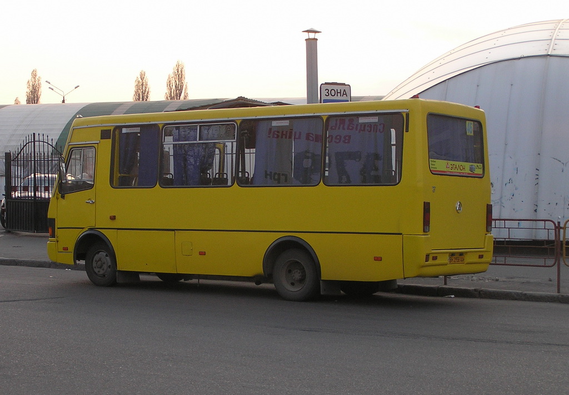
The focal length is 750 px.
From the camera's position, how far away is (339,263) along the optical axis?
417 inches

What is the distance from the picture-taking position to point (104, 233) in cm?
1282

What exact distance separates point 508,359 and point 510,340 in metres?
1.07

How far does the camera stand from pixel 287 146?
1108cm

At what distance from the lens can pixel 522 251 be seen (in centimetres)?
1270

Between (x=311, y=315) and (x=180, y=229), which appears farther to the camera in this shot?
(x=180, y=229)

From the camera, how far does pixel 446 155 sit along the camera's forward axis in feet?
34.5

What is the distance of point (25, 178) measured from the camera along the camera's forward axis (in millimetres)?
23453

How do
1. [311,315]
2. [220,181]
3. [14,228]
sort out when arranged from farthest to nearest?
[14,228], [220,181], [311,315]

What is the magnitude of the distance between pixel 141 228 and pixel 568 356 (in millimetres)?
7389

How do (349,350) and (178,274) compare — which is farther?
(178,274)

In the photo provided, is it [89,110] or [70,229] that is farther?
[89,110]

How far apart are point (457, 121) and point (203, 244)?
428 cm

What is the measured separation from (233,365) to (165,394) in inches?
41.2

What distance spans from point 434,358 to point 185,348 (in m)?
2.38

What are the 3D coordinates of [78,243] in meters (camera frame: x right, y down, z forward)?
(-3.57, 0.80, 13.09)

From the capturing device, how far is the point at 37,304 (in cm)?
1035

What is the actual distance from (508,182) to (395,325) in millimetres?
10072

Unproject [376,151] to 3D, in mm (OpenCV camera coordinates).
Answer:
(1260, -628, 10328)

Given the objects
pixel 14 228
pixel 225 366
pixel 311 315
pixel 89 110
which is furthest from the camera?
pixel 89 110

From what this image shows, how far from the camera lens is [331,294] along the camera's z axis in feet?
36.8

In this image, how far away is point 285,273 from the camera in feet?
36.7

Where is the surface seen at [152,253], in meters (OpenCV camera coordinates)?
(-2.15, 0.91, 12.30)
